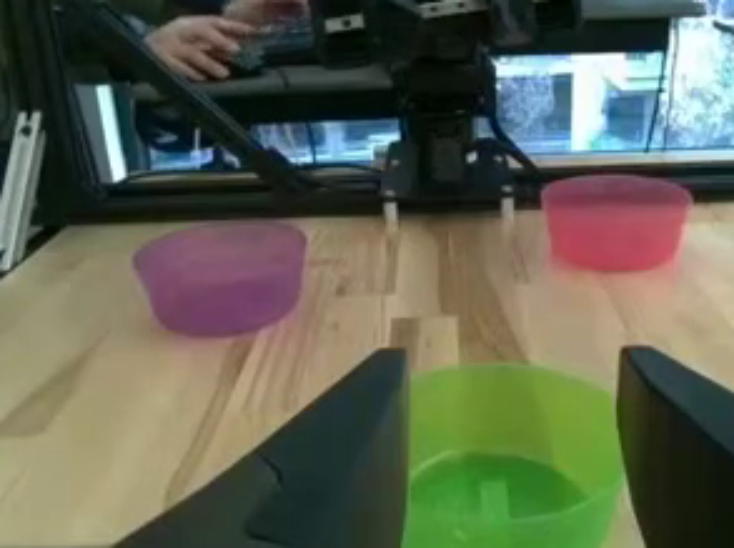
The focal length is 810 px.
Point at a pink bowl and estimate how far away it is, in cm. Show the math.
Pixel: (617, 213)
Edges: (549, 223), (682, 223)
Size in pixels = 682 - 549 = 133 px
Real size ~ 10.1 cm
Distance = focal length * real size / size in pixels = 810 * 10.1 / 133 = 61.5 cm
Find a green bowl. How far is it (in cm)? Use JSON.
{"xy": [517, 476], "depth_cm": 38.5}
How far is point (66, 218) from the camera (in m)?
0.766
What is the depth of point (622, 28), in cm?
111.6
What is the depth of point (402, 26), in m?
0.569
